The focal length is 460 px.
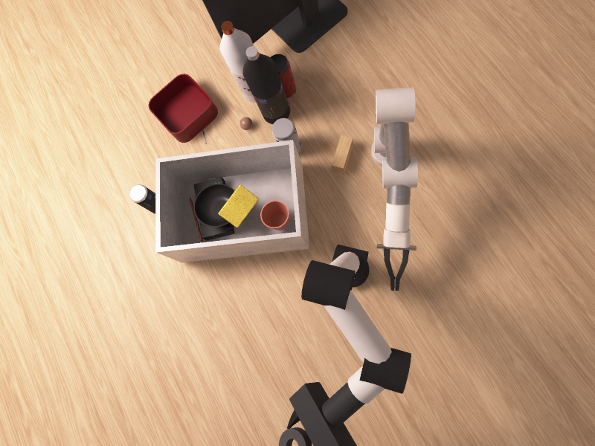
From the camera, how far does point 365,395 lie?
821mm

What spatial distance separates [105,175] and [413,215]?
95.5 cm

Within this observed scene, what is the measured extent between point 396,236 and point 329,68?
2.057ft

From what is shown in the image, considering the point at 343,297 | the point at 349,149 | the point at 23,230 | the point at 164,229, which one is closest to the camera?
the point at 343,297

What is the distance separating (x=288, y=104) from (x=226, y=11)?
1.002ft

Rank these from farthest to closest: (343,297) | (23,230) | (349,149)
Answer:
1. (23,230)
2. (349,149)
3. (343,297)

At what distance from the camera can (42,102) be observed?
5.159 ft

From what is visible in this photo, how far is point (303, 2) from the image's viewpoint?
137.0cm

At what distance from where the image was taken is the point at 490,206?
4.146 ft

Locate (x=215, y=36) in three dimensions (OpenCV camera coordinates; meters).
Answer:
(-0.272, -0.619, 1.532)

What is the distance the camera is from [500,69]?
4.443 feet

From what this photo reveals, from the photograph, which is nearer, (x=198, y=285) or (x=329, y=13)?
(x=198, y=285)

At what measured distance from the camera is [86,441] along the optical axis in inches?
50.19

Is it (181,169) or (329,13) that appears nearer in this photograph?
(181,169)

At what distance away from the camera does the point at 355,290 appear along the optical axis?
1.264 meters

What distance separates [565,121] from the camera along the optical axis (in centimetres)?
128.9

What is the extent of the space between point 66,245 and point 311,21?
103.7cm

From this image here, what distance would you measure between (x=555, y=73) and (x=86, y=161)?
4.740 feet

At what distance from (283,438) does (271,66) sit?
2.865 ft

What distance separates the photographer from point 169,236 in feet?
4.156

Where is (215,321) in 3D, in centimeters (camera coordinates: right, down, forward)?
(-23.1, 27.7, 130.1)

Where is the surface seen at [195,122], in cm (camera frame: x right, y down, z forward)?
(-30.7, -30.5, 140.1)
